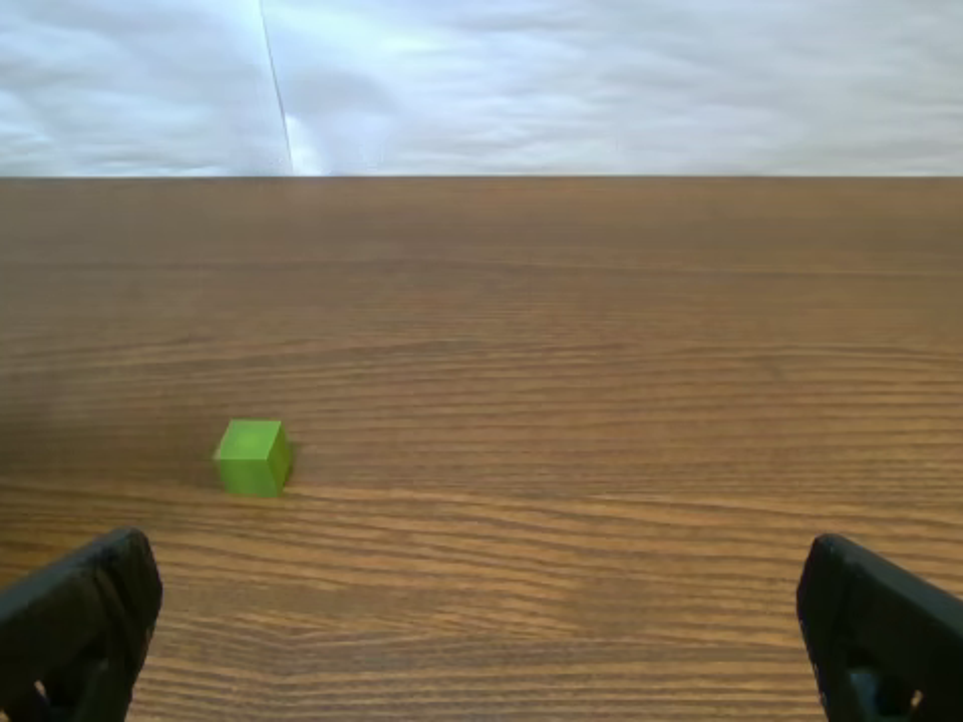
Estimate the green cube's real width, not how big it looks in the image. 3.7 cm.
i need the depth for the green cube 31.4 cm.
